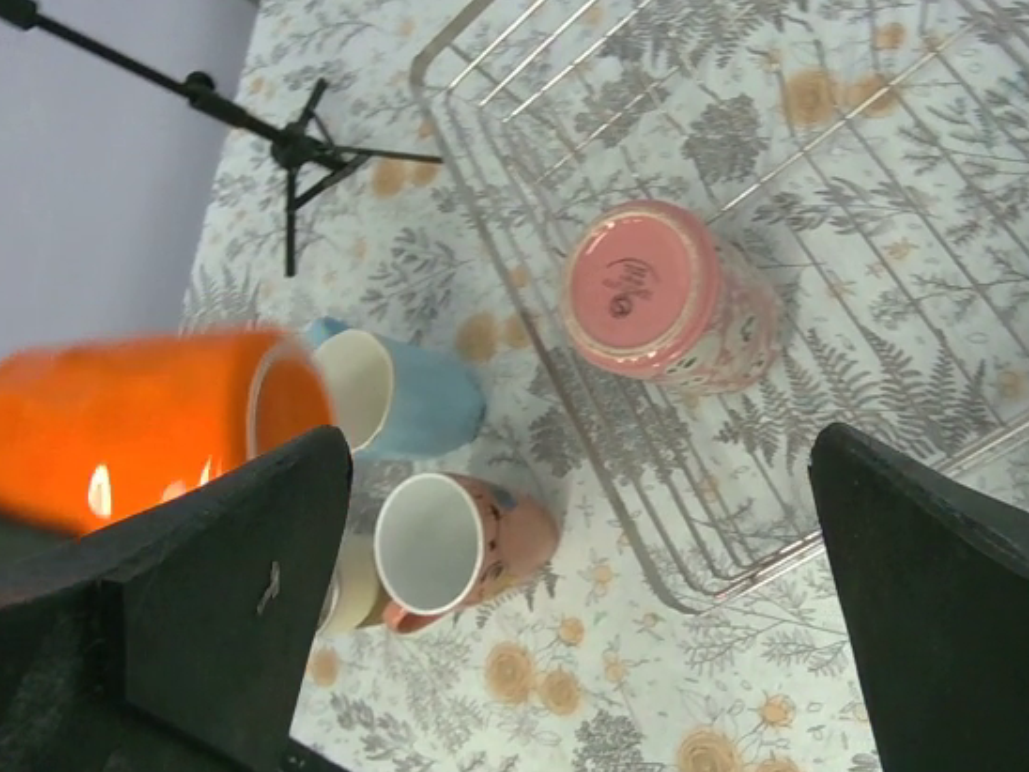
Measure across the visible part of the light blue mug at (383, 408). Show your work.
True size ≈ 7.2 cm
Endpoints: (369, 454), (403, 345)
Size in the image = √((403 − 369)² + (454 − 345)²) = 114 px
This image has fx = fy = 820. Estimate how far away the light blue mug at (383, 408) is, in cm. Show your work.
Depth = focal length × true size / size in the image = 820 × 7.2 / 114 = 51.8 cm
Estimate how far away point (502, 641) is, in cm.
55.7
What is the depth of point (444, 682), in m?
0.574
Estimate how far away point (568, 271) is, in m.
0.407
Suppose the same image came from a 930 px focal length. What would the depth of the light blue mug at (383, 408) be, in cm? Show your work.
Depth = focal length × true size / size in the image = 930 × 7.2 / 114 = 58.7 cm
